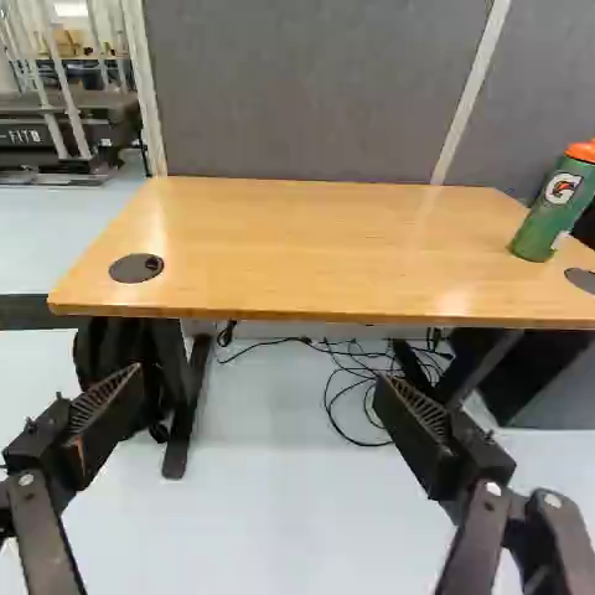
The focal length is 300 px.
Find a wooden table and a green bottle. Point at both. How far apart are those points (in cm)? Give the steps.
Wooden table: at (321, 248), depth ≈ 58.6 cm
Green bottle: at (560, 210), depth ≈ 50.0 cm
Offset in the image plane ≈ 40.3 cm
Depth offset = 58.6 - 50.0 = 8.6 cm
Distance = √(offset in the image plane² + depth offset²) = √(40.3² + 8.6²) = 41.2 cm
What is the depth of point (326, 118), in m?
0.800
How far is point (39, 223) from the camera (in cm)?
220.5
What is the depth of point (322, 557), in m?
0.773
